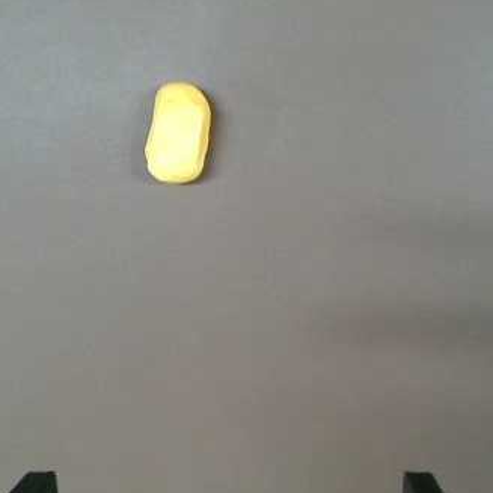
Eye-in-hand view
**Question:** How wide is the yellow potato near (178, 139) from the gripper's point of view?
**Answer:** 5.3 cm

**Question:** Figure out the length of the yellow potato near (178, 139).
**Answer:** 8.9 cm

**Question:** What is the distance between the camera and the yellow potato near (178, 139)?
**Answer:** 53.7 cm

